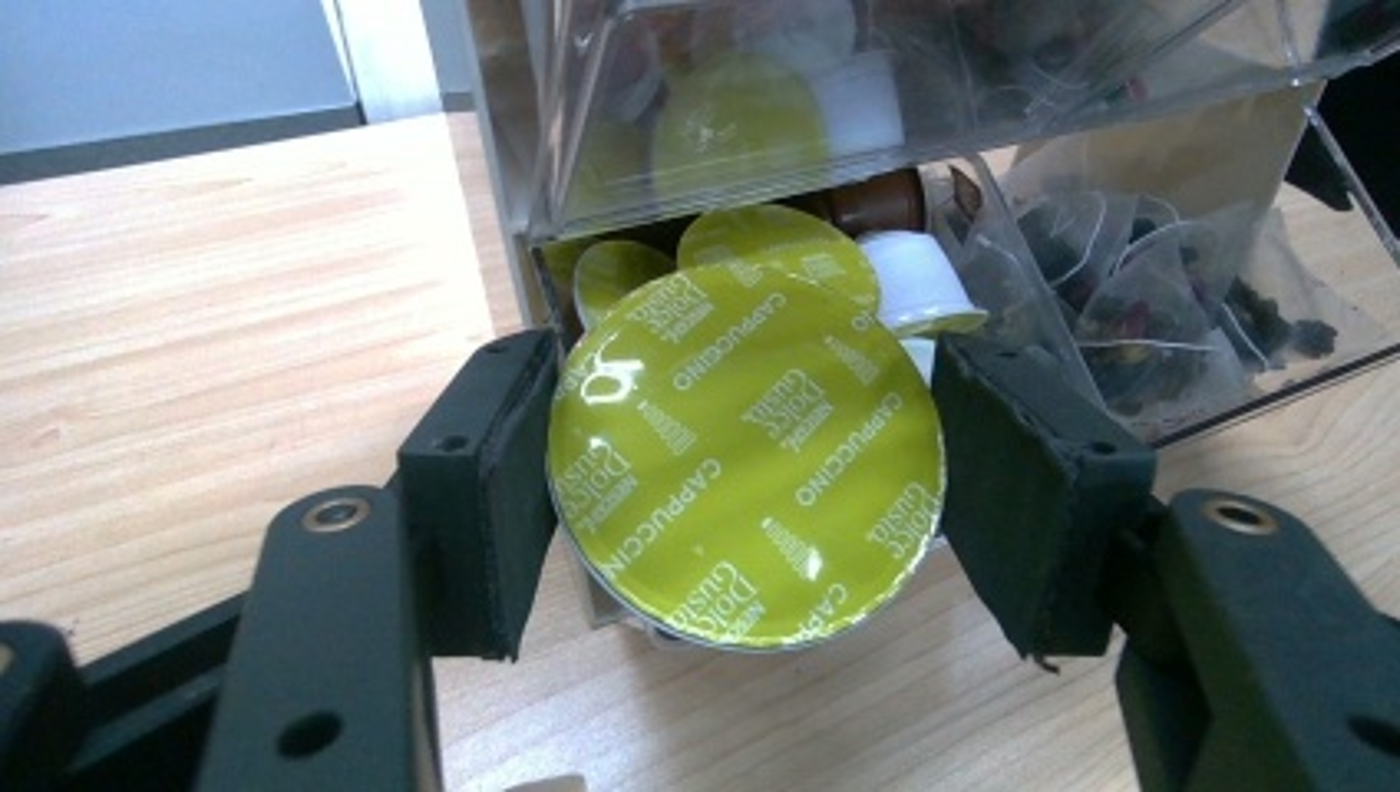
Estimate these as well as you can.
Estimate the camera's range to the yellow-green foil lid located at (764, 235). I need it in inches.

7

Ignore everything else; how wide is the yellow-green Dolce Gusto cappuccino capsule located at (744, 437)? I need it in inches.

2

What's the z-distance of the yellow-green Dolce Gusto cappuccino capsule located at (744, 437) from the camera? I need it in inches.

3

